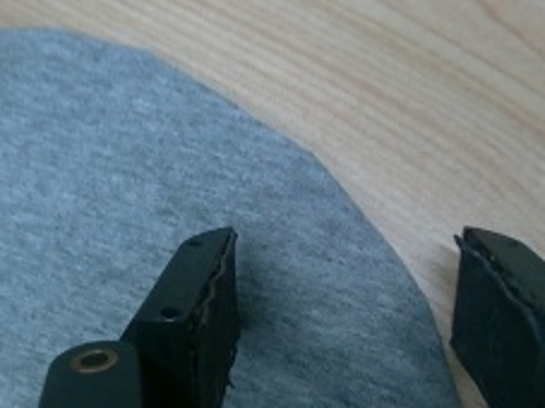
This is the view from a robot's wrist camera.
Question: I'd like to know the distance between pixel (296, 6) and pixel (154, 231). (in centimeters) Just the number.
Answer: 6.7

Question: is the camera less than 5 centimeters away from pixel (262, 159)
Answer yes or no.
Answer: No.

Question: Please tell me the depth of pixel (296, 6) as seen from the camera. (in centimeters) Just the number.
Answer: 13.4

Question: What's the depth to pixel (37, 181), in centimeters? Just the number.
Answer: 12.3

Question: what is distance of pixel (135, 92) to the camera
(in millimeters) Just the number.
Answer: 123

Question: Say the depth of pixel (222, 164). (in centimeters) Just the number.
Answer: 11.5

